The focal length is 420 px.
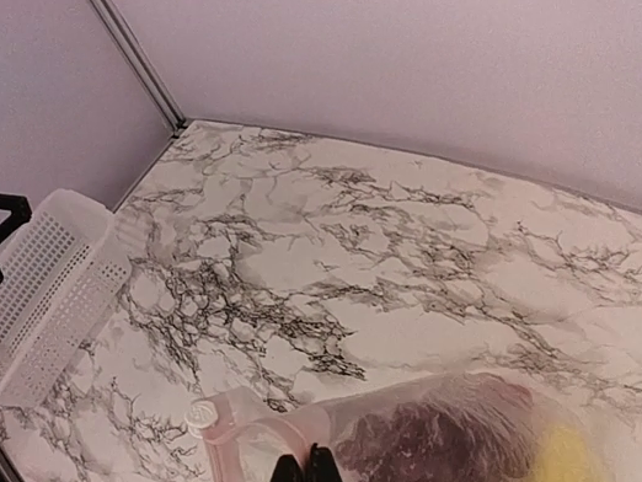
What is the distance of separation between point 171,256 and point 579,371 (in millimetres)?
559

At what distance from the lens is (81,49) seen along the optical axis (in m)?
0.644

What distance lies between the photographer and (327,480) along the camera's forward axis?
7.6cm

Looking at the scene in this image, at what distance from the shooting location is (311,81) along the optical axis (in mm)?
606

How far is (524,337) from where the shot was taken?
0.405 m

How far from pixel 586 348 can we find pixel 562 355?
29 millimetres

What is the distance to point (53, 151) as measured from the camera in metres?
0.653

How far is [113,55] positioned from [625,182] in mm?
876

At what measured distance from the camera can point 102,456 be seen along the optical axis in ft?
1.445

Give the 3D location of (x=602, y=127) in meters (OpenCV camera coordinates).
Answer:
(0.329, -0.134, 0.410)

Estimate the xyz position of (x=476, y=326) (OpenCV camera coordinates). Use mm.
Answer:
(167, 90, 428)

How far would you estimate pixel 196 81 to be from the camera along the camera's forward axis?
2.426ft

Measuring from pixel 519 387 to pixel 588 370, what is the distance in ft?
0.257

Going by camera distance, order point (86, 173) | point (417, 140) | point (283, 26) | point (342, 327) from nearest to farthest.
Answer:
point (342, 327) → point (283, 26) → point (417, 140) → point (86, 173)

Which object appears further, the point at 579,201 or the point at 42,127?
the point at 42,127

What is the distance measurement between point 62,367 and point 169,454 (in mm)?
240

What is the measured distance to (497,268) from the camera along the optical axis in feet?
1.505

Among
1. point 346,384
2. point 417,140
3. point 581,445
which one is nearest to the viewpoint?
point 581,445

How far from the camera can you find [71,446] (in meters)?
0.458

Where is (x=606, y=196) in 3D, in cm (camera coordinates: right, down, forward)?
(38.0, -6.2, 47.5)

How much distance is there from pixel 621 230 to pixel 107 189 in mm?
870

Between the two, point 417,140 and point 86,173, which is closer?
point 417,140

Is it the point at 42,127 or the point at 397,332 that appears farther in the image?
the point at 42,127
